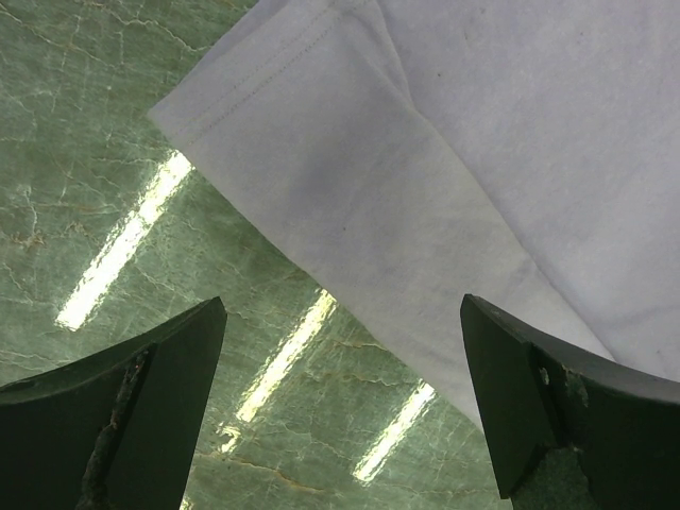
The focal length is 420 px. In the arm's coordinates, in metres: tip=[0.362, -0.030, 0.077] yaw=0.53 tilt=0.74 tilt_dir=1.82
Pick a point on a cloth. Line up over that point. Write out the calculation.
Cloth: at (436, 151)
Going straight down, the gripper lands at: (312, 272)
Error right in the picture ≈ 0.065 m
Error up in the picture ≈ 0.060 m
Picture right, in the arm's axes = (cos(yaw), sin(yaw)) = (cos(0.53), sin(0.53)) = (0.863, 0.506)
Picture up, in the arm's axes = (-sin(yaw), cos(yaw)) = (-0.506, 0.863)
Move = error right × picture right + error up × picture up = 0.065 × (0.863, 0.506) + 0.060 × (-0.506, 0.863) = (0.026, 0.085) m
Target = tip + move = (0.362, -0.030) + (0.026, 0.085) = (0.388, 0.055) m
Distance to move = √(0.026² + 0.085²) = 0.089 m
Lined up before moving (within 0.02 m)? 0.089 ≥ 0.02, so no
